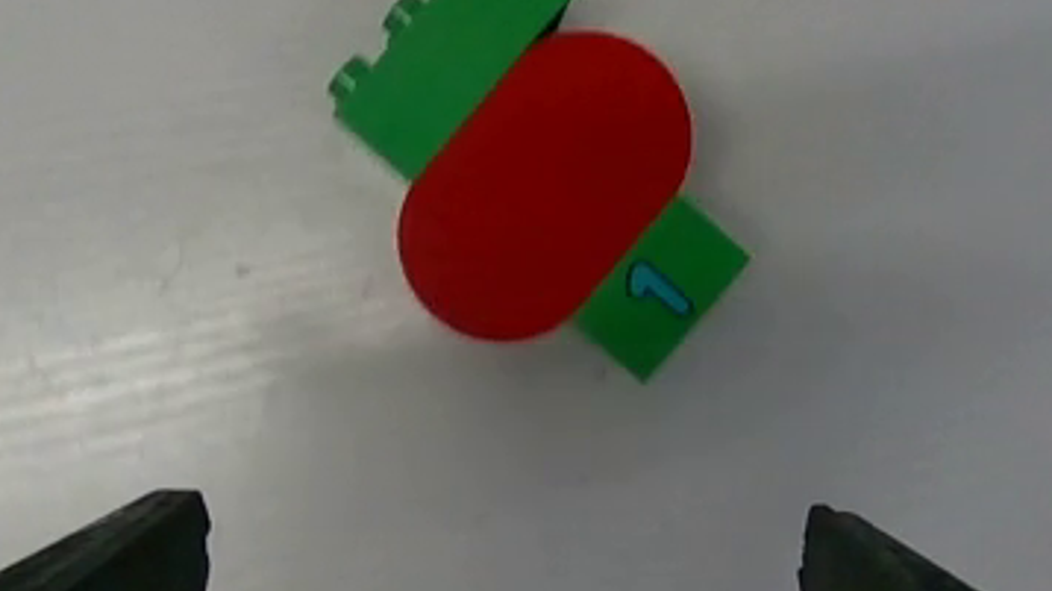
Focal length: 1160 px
If this photo were flipped left to right, would the green curved lego at column 456, row 39 appear to the right or left of the green brick at column 677, row 271? -> right
Split the photo with one vertical cut so the green brick at column 677, row 271 and the green curved lego at column 456, row 39 land in different parts: is the green brick at column 677, row 271 in the right or left part? -> right
